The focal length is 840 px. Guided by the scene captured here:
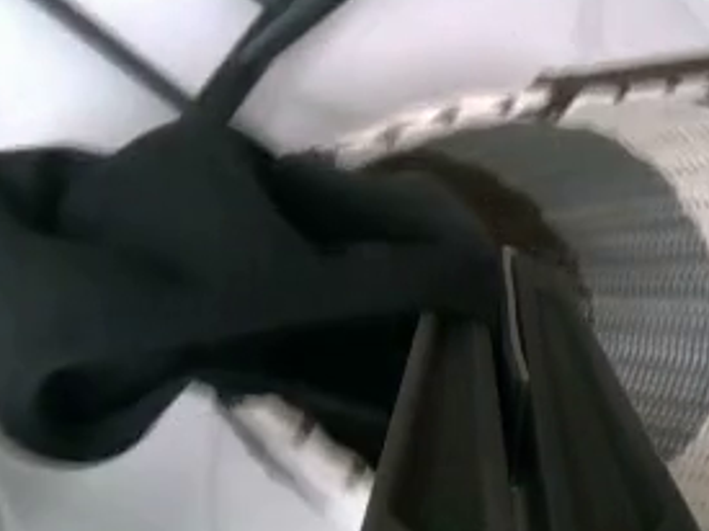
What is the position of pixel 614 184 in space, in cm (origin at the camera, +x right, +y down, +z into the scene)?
(22.2, -6.9, 69.9)

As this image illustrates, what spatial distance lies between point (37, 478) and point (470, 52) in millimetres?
651

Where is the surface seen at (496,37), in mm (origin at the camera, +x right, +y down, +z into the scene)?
(171, -273, 1000)

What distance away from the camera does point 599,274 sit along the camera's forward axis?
31.84 inches

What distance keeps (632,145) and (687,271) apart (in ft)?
0.521

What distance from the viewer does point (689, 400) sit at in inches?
28.47

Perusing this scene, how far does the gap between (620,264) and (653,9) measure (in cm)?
48.9

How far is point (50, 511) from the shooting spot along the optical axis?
74.8 centimetres

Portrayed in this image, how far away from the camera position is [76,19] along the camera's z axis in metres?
0.781

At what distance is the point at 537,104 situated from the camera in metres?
0.444

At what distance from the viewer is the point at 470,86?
0.988m

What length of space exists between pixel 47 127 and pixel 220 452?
1.108 feet

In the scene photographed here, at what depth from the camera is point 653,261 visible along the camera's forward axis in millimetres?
747

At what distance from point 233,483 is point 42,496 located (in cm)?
17.2

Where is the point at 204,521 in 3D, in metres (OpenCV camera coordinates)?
(-0.143, 0.247, 0.805)

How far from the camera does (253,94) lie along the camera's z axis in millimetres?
880

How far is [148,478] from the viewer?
78.4 centimetres

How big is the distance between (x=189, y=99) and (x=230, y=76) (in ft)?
0.149
